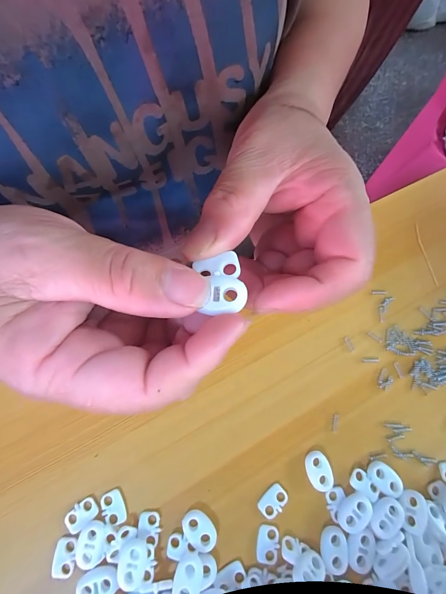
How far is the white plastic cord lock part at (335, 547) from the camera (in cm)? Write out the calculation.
Endpoints: (332, 525), (335, 575)
Physical span ≈ 2.9 cm
Span in the image = √((335 − 332)² + (575 − 525)²) = 50 px
Focal length ≈ 290 px
Distance from the camera = focal length × physical span / span in the image = 290 × 2.9 / 50 = 16.8 cm
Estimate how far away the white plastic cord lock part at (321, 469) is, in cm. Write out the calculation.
Endpoints: (312, 451), (326, 492)
Physical span ≈ 2.8 cm
Span in the image = √((326 − 312)² + (492 − 451)²) = 43 px
Distance from the camera = focal length × physical span / span in the image = 290 × 2.8 / 43 = 18.9 cm
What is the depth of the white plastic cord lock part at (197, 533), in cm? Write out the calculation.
Endpoints: (199, 509), (199, 552)
Physical span ≈ 2.5 cm
Span in the image = 552 − 509 = 43 px
Distance from the camera = focal length × physical span / span in the image = 290 × 2.5 / 43 = 16.9 cm
